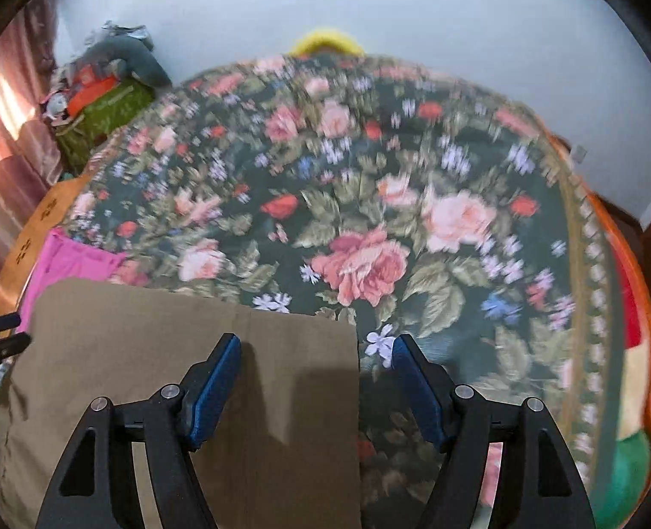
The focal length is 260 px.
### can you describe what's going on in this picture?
a gripper with two black fingers is held over a surface covered in dark green fabric with a floral print. a plain brown piece of cloth lies at the lower left with something bright pink next to it. a pale wall and a shiny curtain are in the background.

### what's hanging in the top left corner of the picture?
it's a shiny pinkish-brown curtain.

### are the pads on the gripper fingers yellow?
no, they're blue

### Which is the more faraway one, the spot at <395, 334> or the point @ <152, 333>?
The spot at <395, 334>

